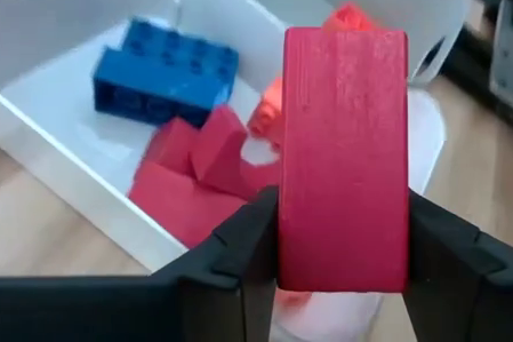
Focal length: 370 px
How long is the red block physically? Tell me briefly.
About 5.7cm, I think.
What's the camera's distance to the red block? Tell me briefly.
Somewhere near 8.1cm.
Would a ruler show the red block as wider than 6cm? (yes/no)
no
